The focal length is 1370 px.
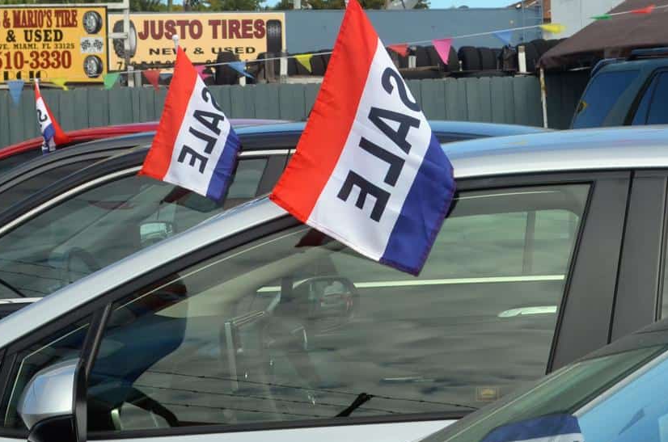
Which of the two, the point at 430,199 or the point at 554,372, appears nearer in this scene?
the point at 554,372

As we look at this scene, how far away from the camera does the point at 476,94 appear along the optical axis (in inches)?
727

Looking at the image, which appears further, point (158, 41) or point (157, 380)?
point (158, 41)

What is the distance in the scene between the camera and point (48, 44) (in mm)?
32928

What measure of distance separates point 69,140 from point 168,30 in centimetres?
3364

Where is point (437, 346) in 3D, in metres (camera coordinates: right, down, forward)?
(0.24, 0.29, 3.21)

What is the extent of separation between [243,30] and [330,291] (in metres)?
39.4

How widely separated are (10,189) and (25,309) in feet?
14.2

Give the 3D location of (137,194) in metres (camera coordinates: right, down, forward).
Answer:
(-0.87, -0.12, 6.16)

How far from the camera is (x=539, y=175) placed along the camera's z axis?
3.13 meters

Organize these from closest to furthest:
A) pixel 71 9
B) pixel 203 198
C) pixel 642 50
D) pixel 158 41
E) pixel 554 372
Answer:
pixel 554 372 < pixel 203 198 < pixel 642 50 < pixel 71 9 < pixel 158 41

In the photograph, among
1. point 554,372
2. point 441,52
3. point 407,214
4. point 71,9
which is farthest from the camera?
point 71,9

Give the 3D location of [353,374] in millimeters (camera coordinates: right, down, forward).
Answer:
(46, 357, 3234)

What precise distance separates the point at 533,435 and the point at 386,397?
1.40 meters

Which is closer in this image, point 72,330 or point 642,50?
point 72,330

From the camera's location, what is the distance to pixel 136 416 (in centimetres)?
323

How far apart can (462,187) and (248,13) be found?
39359mm

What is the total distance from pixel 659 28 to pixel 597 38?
80.9 inches

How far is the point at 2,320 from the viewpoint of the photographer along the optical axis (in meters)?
3.41

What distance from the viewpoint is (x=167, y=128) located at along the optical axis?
16.6 ft

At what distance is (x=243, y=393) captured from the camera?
3276mm

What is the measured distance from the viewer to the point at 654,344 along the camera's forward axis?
6.87 ft

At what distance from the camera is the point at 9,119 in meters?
17.4
